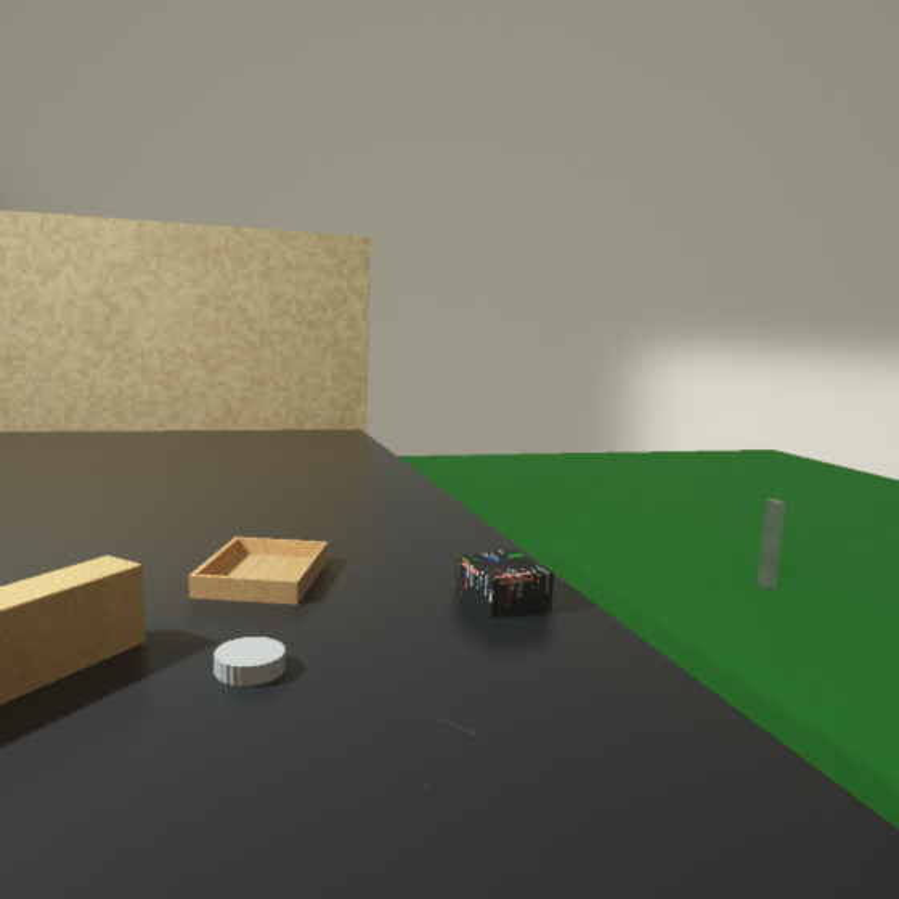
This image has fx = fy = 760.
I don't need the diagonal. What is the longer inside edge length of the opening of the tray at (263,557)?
approx. 103 mm

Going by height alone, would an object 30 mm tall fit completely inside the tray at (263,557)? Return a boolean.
false

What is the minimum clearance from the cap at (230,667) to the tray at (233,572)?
approx. 93 mm

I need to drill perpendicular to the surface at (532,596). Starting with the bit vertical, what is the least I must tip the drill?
approx. 90°

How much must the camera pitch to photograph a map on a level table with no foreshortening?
approx. 80°

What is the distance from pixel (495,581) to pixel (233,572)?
approx. 235 mm

